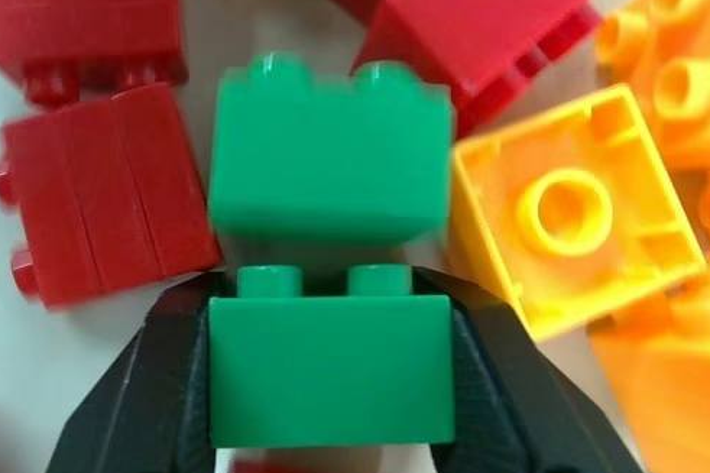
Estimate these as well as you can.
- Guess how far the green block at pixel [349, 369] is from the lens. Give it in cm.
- 7.4 cm
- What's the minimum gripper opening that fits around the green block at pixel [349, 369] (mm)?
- 19 mm
